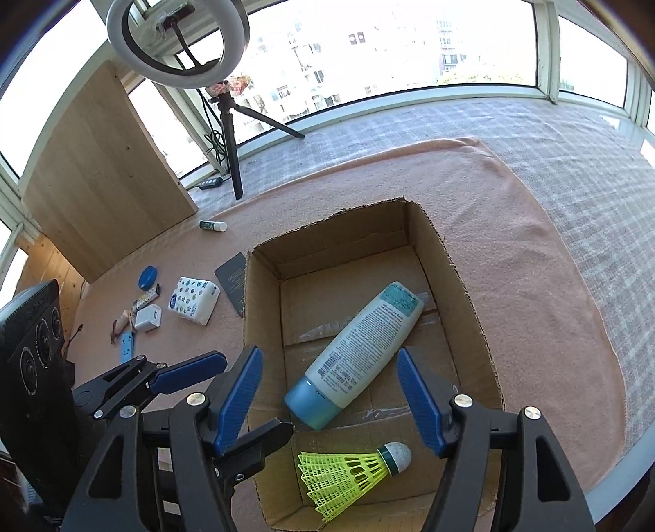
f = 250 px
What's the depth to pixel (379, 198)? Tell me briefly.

It's 31.2 centimeters away.

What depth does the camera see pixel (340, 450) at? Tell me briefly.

I'd estimate 18.3 centimeters.

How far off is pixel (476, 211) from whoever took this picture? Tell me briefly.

I'd say 25.7 centimeters.

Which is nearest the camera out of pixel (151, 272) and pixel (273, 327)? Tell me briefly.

That's pixel (273, 327).

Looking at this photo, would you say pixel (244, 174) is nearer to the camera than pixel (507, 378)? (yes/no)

No

